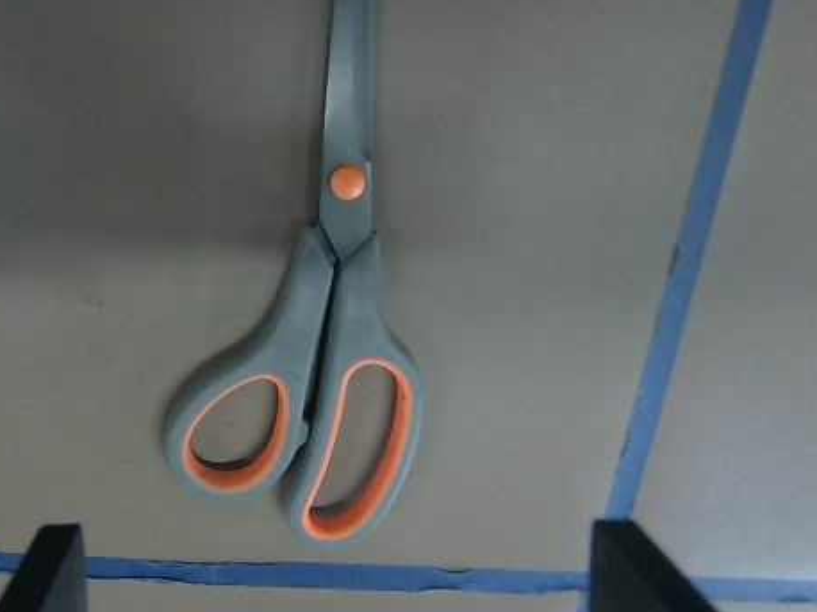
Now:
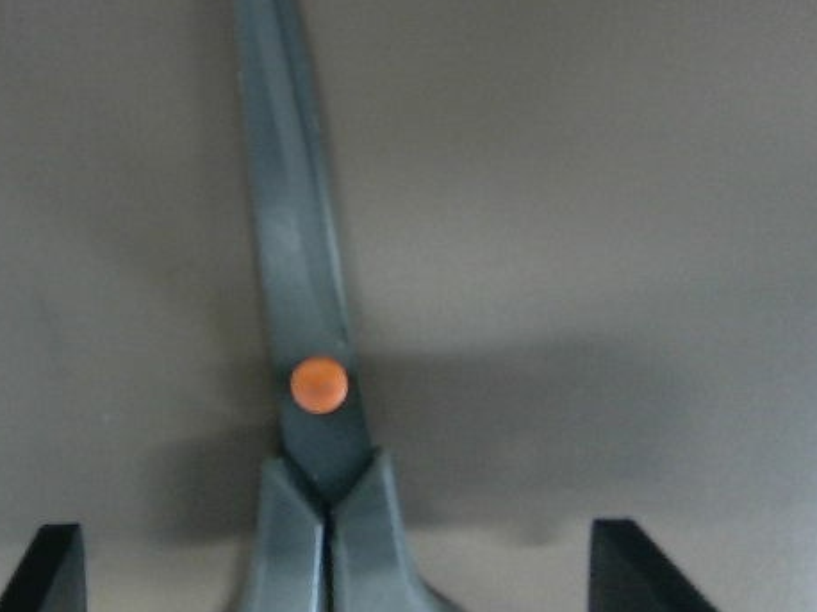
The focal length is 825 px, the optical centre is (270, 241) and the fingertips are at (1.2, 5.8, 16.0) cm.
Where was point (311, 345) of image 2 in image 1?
[347, 156]
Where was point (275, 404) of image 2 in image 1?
[318, 189]
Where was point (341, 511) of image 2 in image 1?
[346, 266]
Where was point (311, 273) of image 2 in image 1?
[355, 114]
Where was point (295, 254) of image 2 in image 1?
[348, 99]
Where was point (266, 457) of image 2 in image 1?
[306, 223]
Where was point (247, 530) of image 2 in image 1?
[284, 269]
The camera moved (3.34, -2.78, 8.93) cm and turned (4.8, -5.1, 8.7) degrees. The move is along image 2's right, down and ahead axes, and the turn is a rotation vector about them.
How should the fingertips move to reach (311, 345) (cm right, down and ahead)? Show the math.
Match in image 1: (347, 156)
Lens distortion: small
Without the rotation = (347, 156) rotated by (-4.8, 5.1, -8.7) degrees = (412, 208)
Disparity in y = 208 - 345 = -137 px
Pixels from centre = 208 - 241 = -33 px
Depth = (focal length × move down - pixels from centre × move ahead) / disparity = (825 × (-2.78) - (-33) × 8.93) / (-137) = (-2293.5 - (-294.69)) / (-137) = -1998.81 / (-137) = 14.6 cm
Right of the camera = (x - centre x) × depth / focal length = (311 - 270) × 14.6 / 825 = 0.7 cm
Down from the camera = (y - centre y) × depth / focal length = (345 - 241) × 14.6 / 825 = 1.8 cm
From the fingertips = (right, down, depth) - fingertips = (0.7, 1.8, 14.6) - (1.2, 5.8, 16.0) = (-0.5, -4.0, -1.4) cm
Between the fingers? no
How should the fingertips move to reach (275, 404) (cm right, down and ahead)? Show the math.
Match in image 1: (318, 189)
Lens distortion: small
Without the rotation = (318, 189) rotated by (-4.8, 5.1, -8.7) degrees = (389, 246)
Disparity in y = 246 - 404 = -158 px
Pixels from centre = 246 - 241 = 5 px
Depth = (focal length × move down - pixels from centre × move ahead) / disparity = (825 × (-2.78) - 5 × 8.93) / (-158) = (-2293.5 - 44.65) / (-158) = -2338.15 / (-158) = 14.8 cm
Right of the camera = (x - centre x) × depth / focal length = (275 - 270) × 14.8 / 825 = 0.1 cm
Down from the camera = (y - centre y) × depth / focal length = (404 - 241) × 14.8 / 825 = 2.9 cm
From the fingertips = (right, down, depth) - fingertips = (0.1, 2.9, 14.8) - (1.2, 5.8, 16.0) = (-1.1, -2.9, -1.2) cm
Between the fingers? no
